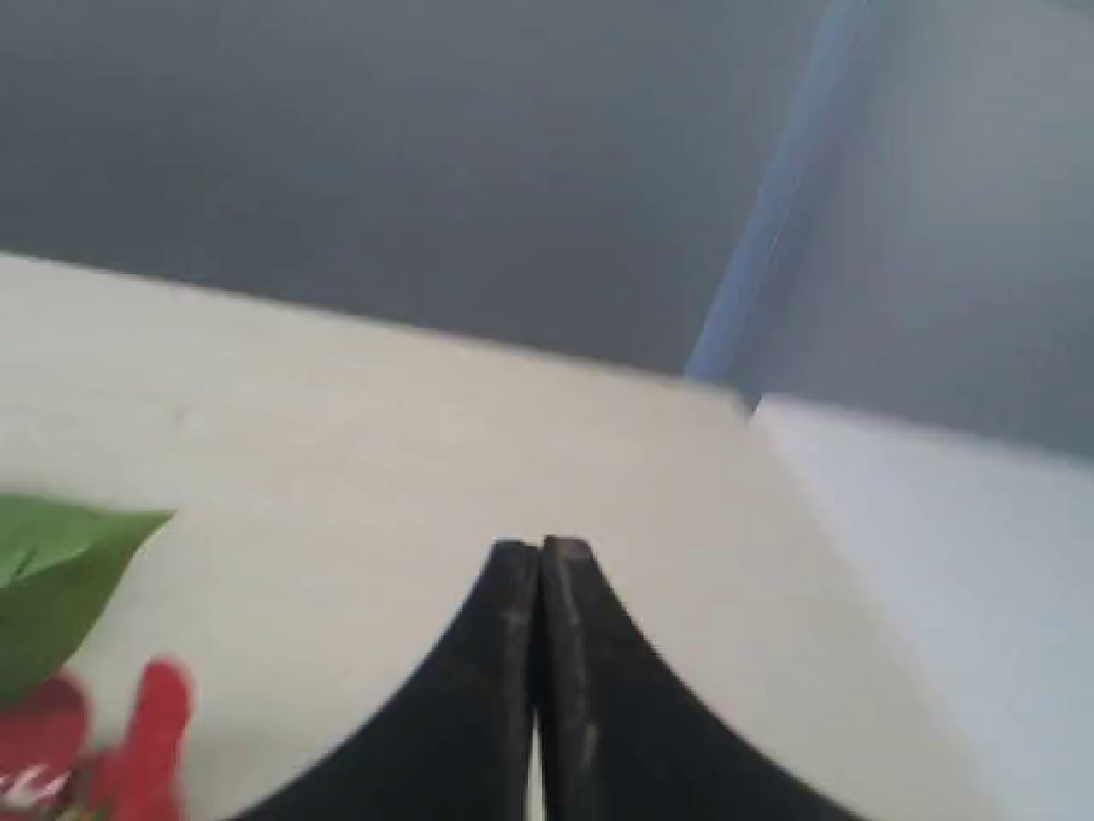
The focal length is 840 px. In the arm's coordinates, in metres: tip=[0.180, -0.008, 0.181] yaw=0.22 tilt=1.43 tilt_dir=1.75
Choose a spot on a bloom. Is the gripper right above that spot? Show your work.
Bloom: at (105, 760)
Going straight down, the gripper lands: below the image
Error right in the image ≈ -0.101 m
Error up in the image ≈ 0.116 m
Image right, in the arm's axes = (cos(yaw), sin(yaw)) = (cos(0.22), sin(0.22)) = (0.976, 0.218)
Image up, in the arm's axes = (-sin(yaw), cos(yaw)) = (-0.218, 0.976)
Move = error right × image right + error up × image up = -0.101 × (0.976, 0.218) + 0.116 × (-0.218, 0.976) = (-0.124, 0.091) m
Goal = tip + move = (0.180, -0.008) + (-0.124, 0.091) = (0.056, 0.083) m
Distance to move = √((-0.124)² + 0.091²) = 0.154 m
Lined up (within 0.02 m)? 0.154 ≥ 0.02, so no
